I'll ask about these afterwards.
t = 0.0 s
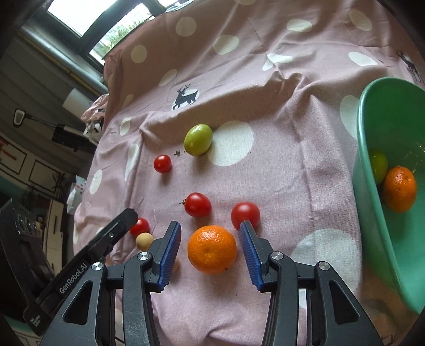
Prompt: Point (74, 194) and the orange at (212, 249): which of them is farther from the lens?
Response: Point (74, 194)

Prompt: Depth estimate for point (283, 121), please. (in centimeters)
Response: 17.0 centimetres

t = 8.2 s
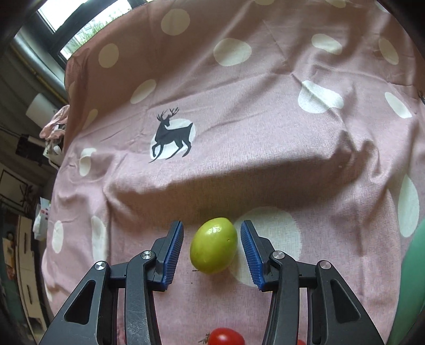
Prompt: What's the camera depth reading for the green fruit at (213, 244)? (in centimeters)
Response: 10.7 centimetres

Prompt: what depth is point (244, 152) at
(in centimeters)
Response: 13.1 centimetres

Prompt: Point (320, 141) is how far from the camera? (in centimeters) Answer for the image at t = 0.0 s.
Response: 12.3 centimetres

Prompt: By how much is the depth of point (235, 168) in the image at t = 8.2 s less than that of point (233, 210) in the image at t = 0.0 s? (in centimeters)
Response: 2.2 centimetres

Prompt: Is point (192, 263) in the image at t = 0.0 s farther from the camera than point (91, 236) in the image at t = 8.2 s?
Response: No

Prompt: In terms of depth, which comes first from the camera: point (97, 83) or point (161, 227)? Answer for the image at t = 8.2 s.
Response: Point (161, 227)

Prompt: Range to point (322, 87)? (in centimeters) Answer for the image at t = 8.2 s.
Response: 14.6 centimetres

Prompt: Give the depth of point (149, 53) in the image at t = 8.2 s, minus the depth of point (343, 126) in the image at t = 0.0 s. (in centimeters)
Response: 12.5 centimetres

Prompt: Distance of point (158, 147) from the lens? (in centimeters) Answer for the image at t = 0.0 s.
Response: 26.3 centimetres

